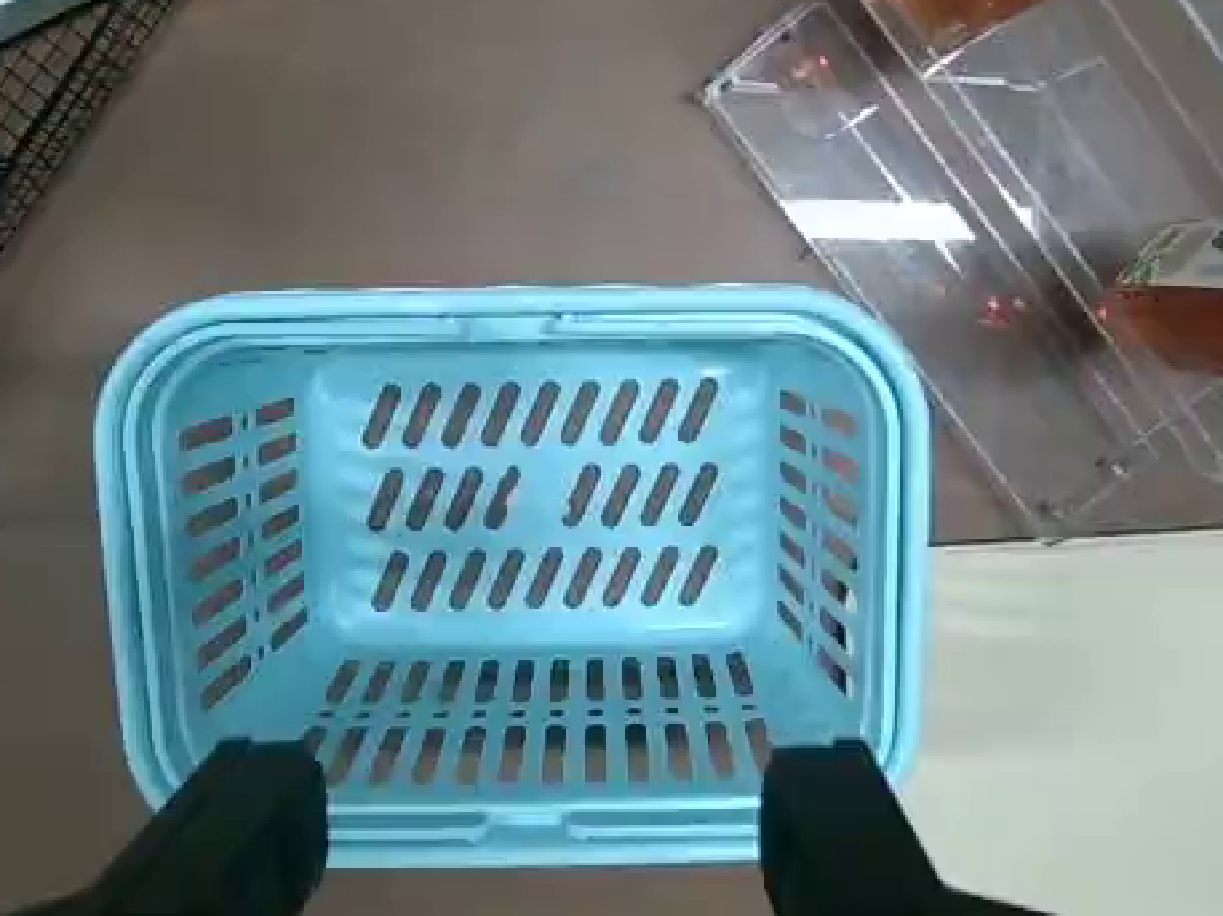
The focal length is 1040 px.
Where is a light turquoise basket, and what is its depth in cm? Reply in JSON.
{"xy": [554, 551], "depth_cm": 58.4}
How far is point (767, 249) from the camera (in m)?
0.56
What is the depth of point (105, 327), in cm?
56.6
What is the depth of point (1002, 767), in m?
0.61
